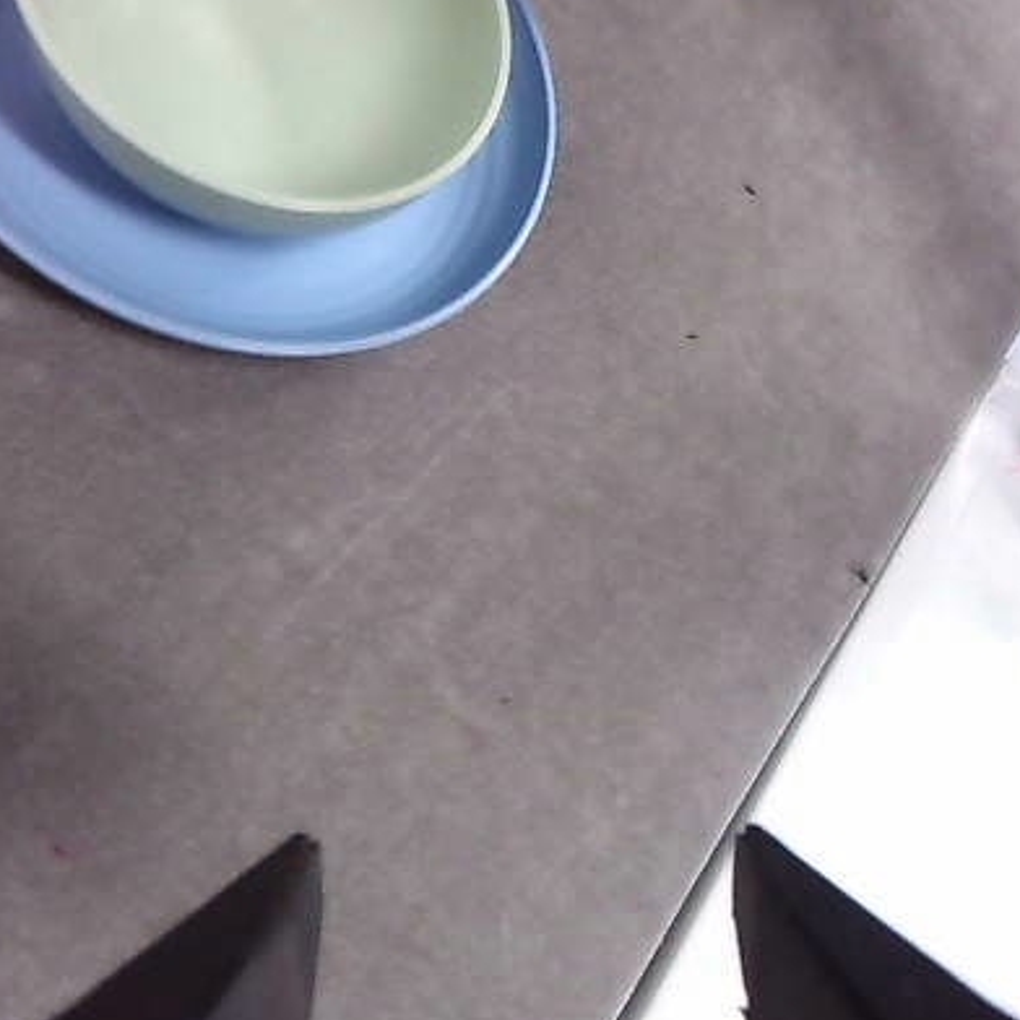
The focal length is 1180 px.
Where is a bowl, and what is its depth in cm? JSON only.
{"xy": [271, 92], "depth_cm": 38.8}
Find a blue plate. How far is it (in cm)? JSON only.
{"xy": [360, 287], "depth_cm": 37.7}
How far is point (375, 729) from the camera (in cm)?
33.4
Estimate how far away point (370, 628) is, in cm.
34.4
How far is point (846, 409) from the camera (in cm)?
45.5
